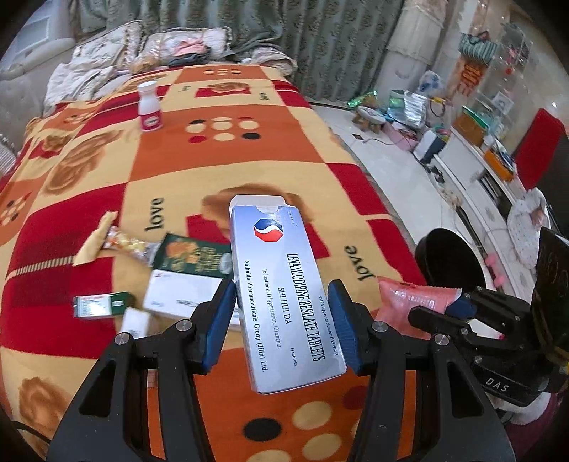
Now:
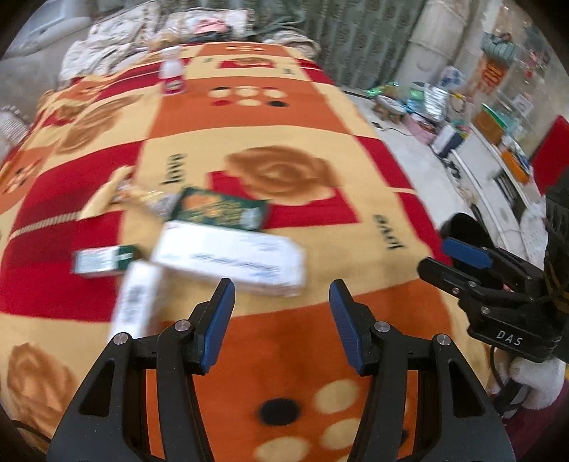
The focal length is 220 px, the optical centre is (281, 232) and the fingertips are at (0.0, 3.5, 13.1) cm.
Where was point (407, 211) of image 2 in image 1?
[380, 238]
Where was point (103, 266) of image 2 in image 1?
[100, 311]
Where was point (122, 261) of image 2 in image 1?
[116, 307]
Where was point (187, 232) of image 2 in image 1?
[171, 279]
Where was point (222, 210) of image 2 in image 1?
[202, 256]
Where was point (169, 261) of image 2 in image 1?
[158, 307]
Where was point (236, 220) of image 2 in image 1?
[214, 266]
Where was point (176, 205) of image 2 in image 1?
[158, 253]
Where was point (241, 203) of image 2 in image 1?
[218, 248]
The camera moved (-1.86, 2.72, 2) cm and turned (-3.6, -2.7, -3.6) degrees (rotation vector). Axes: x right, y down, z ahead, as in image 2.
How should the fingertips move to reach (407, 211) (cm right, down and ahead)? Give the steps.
Match in image 1: (380, 238)
Lens distortion: too large to triangulate
Depth ≈ 26.5 cm
Right of the camera ≈ 17.2 cm
Down from the camera ≈ -2.9 cm
From the fingertips = (right, down, depth) - fingertips = (17.2, -2.9, 26.5) - (0.0, 3.5, 13.1) = (17.2, -6.4, 13.4) cm
Between the fingers? no
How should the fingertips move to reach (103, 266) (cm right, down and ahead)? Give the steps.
Match in image 1: (100, 311)
Lens distortion: too large to triangulate
Depth ≈ 14.3 cm
Right of the camera ≈ -15.6 cm
Down from the camera ≈ 3.0 cm
From the fingertips = (right, down, depth) - fingertips = (-15.6, 3.0, 14.3) - (0.0, 3.5, 13.1) = (-15.6, -0.5, 1.2) cm
Between the fingers? no
